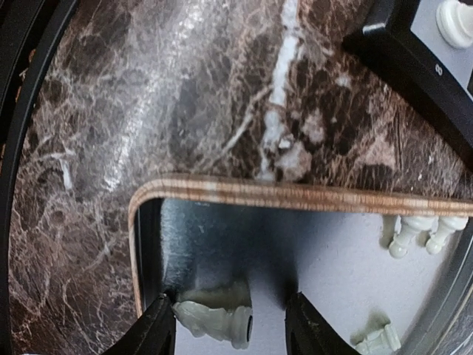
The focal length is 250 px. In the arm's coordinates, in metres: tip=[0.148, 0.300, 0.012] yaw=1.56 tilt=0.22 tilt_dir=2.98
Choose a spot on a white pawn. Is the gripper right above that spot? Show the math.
White pawn: at (412, 225)
Spot straight below the gripper: (230, 306)
Gap right in the image ≈ 0.066 m
Gap up in the image ≈ 0.037 m
Image right, in the arm's axes = (cos(yaw), sin(yaw)) = (cos(1.56), sin(1.56)) = (0.011, 1.000)
Image up, in the arm's axes = (-sin(yaw), cos(yaw)) = (-1.000, 0.011)
Move = gap right × image right + gap up × image up = 0.066 × (0.011, 1.000) + 0.037 × (-1.000, 0.011) = (-0.036, 0.066) m
Goal = tip + move = (0.148, 0.300) + (-0.036, 0.066) = (0.112, 0.366) m
Distance to move = √((-0.036)² + 0.066²) = 0.075 m
Lined up (within 0.02 m)? 0.075 ≥ 0.02, so no
